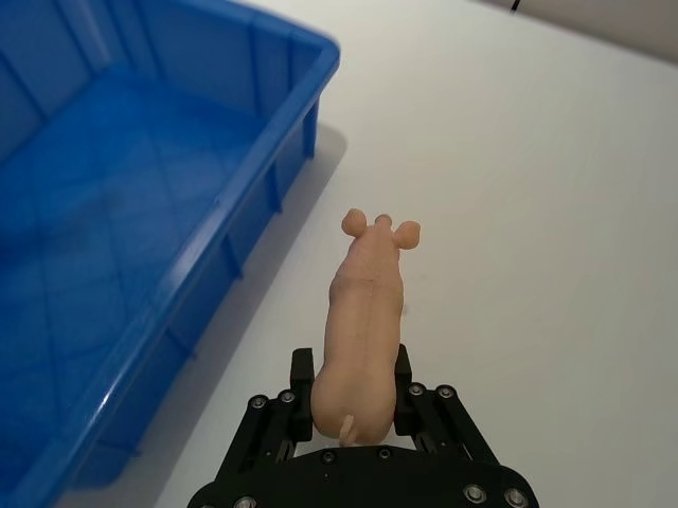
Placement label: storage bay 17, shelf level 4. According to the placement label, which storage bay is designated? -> The designated storage bay is 17.
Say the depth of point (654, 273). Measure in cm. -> 25.6 cm.
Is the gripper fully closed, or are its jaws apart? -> The jaws of the gripper are apart, with an object between them.
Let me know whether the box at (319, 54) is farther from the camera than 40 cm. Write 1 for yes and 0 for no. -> 0
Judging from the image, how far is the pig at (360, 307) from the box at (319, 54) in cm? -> I'd say 14.4 cm.
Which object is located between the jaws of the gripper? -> The toy pig
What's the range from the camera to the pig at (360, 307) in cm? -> Roughly 15.2 cm.
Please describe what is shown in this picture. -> A toy pig is positioned between the black jaws of a gripper over a white surface, with a blue plastic bin to the left.
